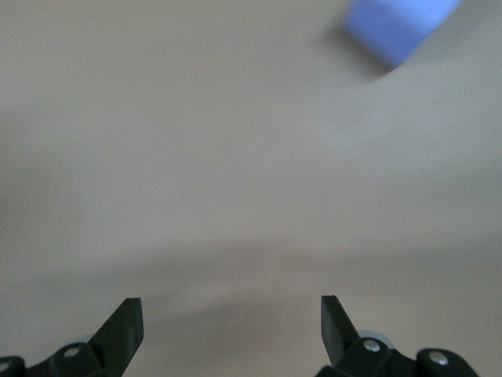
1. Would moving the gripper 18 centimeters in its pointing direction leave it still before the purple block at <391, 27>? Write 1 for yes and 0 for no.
0
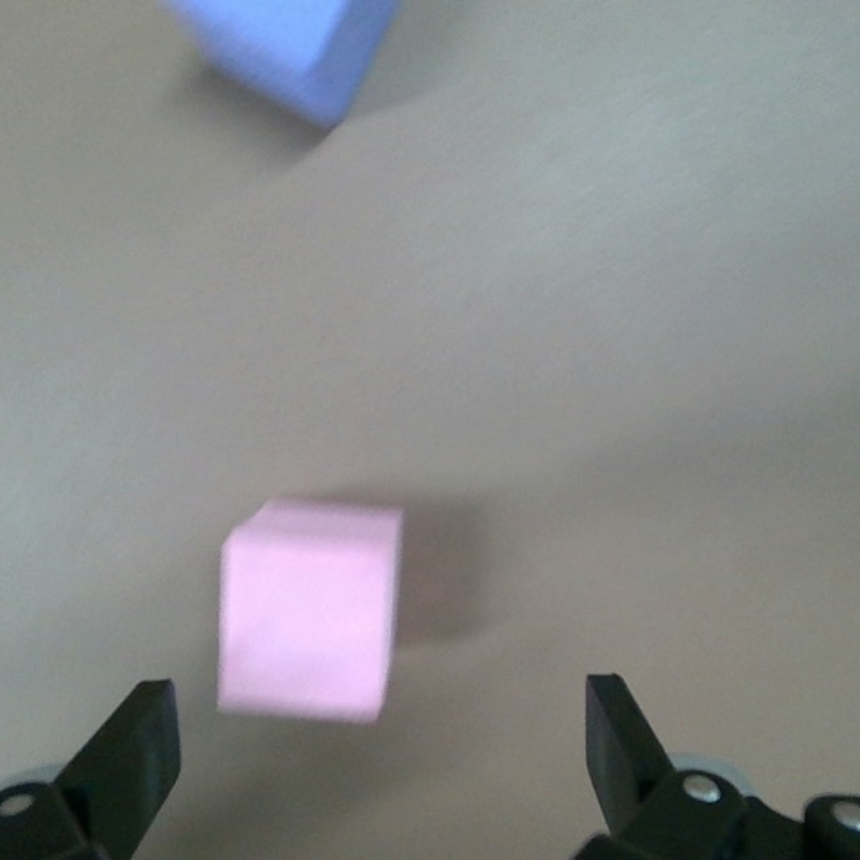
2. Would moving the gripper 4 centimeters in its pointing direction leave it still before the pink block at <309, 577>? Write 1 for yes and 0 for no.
1
